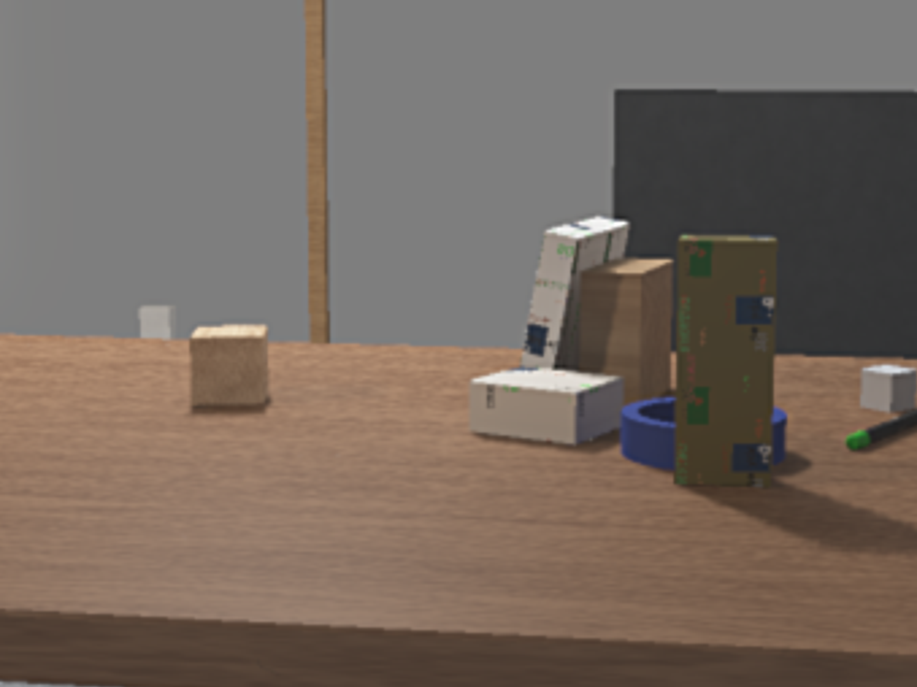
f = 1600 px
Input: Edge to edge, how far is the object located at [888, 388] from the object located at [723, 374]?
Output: 21.2 centimeters.
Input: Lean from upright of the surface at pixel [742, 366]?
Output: 0 deg.
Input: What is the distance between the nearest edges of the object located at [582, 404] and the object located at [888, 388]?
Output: 17.7 centimeters.
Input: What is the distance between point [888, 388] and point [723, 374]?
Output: 24.8 centimeters.
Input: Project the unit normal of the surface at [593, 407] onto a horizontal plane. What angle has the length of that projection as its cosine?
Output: 0 deg.
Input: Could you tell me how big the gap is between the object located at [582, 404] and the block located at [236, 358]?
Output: 16.1 centimeters.
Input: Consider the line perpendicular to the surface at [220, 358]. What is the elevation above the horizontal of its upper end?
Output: 0 deg.
